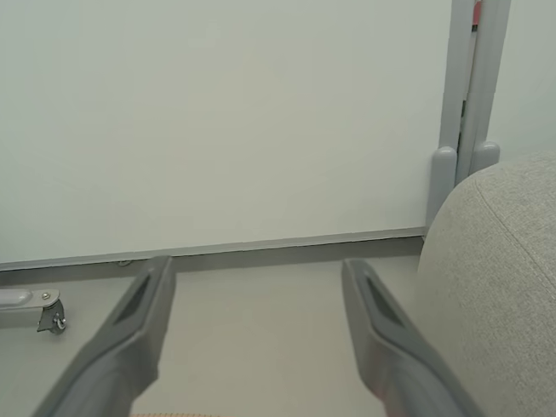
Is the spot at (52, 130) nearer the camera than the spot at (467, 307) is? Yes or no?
No
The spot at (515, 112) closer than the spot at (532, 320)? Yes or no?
No
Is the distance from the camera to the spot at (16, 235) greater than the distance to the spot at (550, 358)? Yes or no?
Yes
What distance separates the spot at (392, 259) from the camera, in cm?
84.6 cm.
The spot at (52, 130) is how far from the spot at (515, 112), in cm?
Straight line: 76.9 cm.
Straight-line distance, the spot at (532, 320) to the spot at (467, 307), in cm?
roughly 7.5 cm
